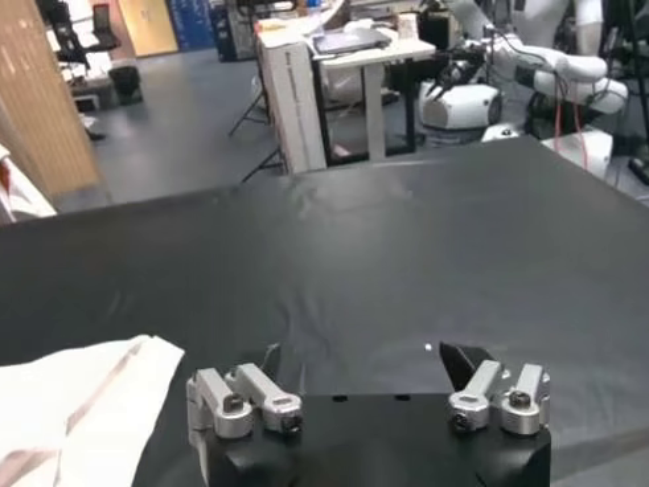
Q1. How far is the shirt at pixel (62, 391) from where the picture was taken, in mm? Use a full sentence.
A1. Along the camera's viewing axis, the shirt at pixel (62, 391) is 356 mm out.

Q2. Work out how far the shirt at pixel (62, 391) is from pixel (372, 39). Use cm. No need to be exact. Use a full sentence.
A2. Pixel (372, 39) lies at a distance from the shirt at pixel (62, 391) of about 147 cm.

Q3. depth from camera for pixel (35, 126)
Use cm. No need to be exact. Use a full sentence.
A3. Seen from the camera, pixel (35, 126) lies at a depth of 222 cm.

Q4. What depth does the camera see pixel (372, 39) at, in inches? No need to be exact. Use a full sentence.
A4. From the viewpoint of this photo, pixel (372, 39) is 59 in away.

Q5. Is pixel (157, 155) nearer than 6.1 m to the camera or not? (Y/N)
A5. Y

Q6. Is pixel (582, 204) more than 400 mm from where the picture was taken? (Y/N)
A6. Y

